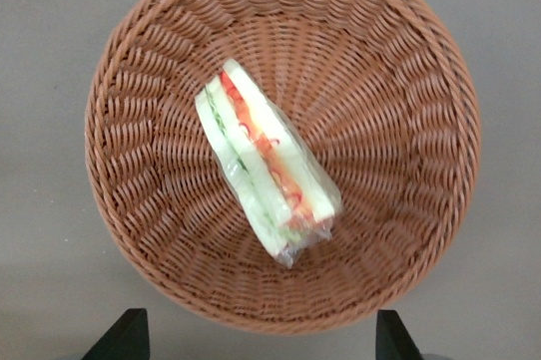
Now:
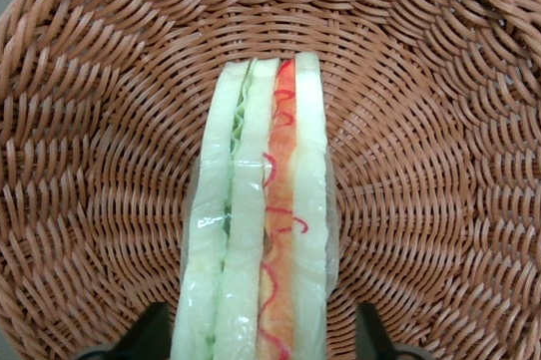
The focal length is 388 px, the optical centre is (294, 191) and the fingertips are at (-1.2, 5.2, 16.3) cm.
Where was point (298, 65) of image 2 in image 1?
[228, 70]
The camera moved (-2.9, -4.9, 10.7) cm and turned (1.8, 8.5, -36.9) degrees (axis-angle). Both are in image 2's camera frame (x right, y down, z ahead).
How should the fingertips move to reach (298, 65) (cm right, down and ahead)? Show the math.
In image 1: (228, 70)
Lens distortion: small
Corrected for the turn = (228, 70) rotated by (-1.8, -8.5, 36.9) degrees = (256, 47)
Shift in x = 256 − 298 = -42 px
Pixels from centre = 256 − 294 = -38 px
Depth = (focal length × move right − pixels from centre × move ahead) ÷ shift = (388 × (-2.9) − (-38) × 10.7) ÷ (-42) = (-1125.2 − (-406.6)) ÷ (-42) = -718.6 ÷ (-42) = 17.1 cm
Right of the camera = (x − centre x) × depth ÷ focal length = (298 − 294) × 17.1 ÷ 388 = 0.2 cm
Down from the camera = (y − centre y) × depth ÷ focal length = (65 − 191) × 17.1 ÷ 388 = -5.6 cm
From the fingertips = (right, down, depth) − fingertips = (0.2, -5.6, 17.1) − (-1.2, 5.2, 16.3) = (1.4, -10.8, 0.8) cm
Between the fingers? no
